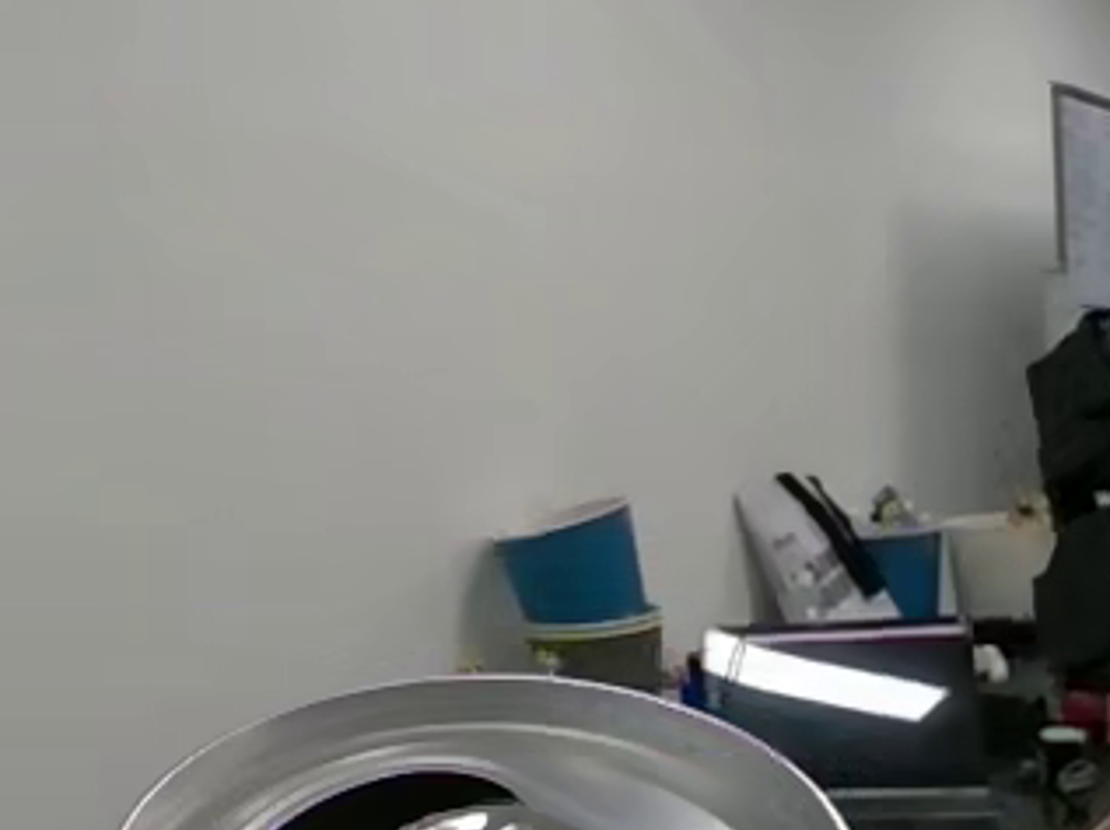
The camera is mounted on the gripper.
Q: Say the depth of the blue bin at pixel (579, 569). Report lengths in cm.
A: 192.6
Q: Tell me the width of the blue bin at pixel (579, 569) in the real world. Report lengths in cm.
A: 18.0
